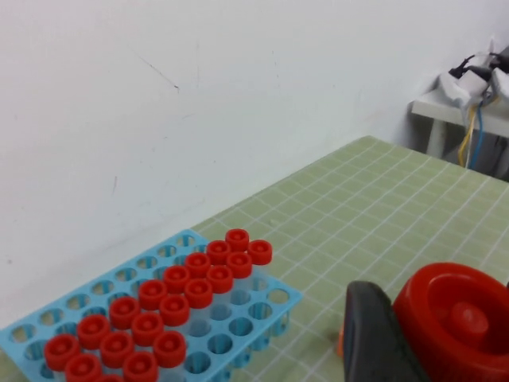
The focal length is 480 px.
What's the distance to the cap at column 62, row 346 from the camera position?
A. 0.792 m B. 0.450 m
B. 0.450 m

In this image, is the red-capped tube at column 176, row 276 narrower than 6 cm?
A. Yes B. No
A. Yes

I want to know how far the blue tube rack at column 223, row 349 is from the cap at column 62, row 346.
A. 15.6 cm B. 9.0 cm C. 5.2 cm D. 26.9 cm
A. 15.6 cm

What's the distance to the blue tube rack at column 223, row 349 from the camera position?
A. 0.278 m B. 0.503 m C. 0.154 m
B. 0.503 m

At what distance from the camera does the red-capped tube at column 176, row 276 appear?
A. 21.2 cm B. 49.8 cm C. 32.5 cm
B. 49.8 cm

